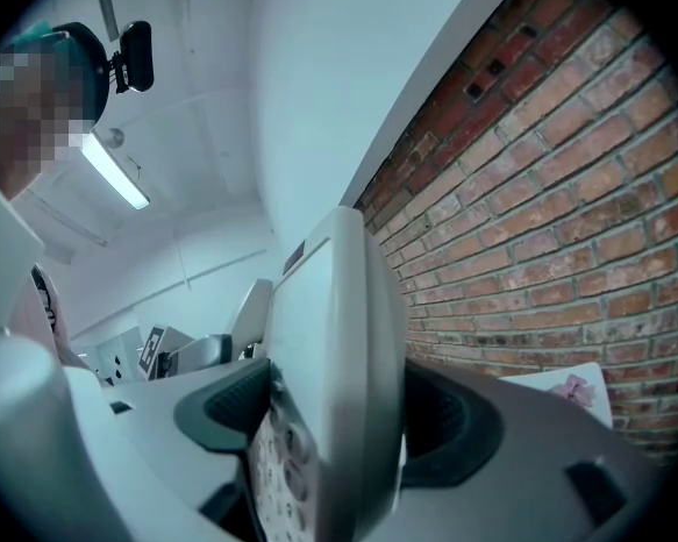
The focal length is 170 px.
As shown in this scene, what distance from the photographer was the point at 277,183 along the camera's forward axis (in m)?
1.303

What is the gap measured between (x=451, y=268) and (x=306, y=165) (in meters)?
0.734

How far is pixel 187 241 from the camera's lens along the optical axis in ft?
6.838

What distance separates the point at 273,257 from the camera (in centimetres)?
236.6

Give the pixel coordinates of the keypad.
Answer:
(266,478)

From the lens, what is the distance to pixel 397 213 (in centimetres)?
59.2

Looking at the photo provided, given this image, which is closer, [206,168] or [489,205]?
[489,205]

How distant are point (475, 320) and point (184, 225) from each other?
11.082 ft

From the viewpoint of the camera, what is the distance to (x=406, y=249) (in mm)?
618

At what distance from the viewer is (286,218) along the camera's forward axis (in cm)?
144.7

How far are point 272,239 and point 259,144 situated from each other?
1314 mm

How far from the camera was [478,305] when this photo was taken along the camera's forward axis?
0.425 m

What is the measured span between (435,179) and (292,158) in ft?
2.525

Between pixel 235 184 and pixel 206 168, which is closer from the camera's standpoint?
pixel 206 168

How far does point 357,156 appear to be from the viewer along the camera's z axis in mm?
449

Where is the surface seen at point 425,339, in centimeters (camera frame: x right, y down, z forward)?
(36.5, 28.6, 67.8)

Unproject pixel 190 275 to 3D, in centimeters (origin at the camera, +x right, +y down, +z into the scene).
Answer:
(-205.2, 5.1, 197.5)

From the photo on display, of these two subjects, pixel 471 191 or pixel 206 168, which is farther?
pixel 206 168
